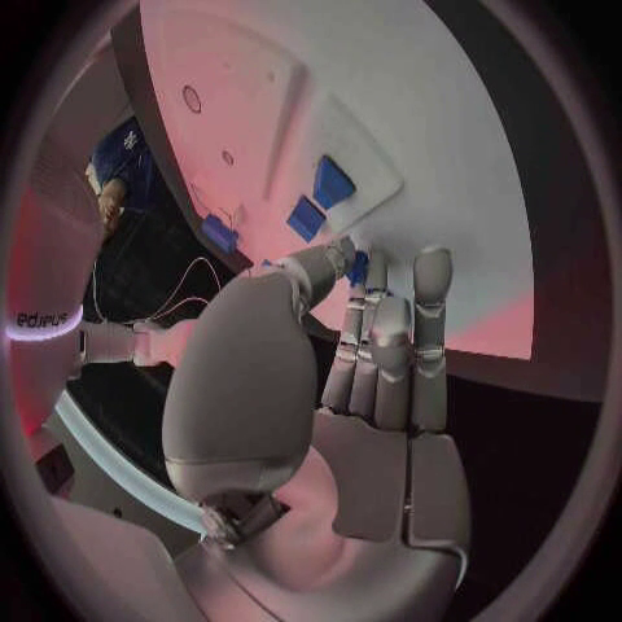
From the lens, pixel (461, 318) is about 12.2 cm away.
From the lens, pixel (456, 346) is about 15.5 cm away.
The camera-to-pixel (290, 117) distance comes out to 7.8 cm.
